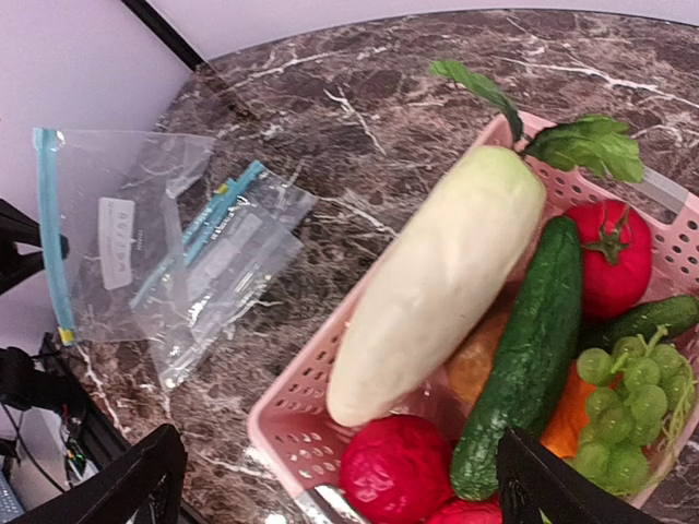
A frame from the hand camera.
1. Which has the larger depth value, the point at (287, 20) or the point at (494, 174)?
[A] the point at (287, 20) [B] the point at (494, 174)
A
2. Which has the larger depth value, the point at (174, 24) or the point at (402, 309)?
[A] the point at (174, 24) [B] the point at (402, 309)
A
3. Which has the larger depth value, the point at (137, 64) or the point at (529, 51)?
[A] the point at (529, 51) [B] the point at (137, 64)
B
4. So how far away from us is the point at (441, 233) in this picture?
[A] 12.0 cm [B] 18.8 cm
B
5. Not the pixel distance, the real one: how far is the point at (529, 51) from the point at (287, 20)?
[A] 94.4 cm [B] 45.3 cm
B
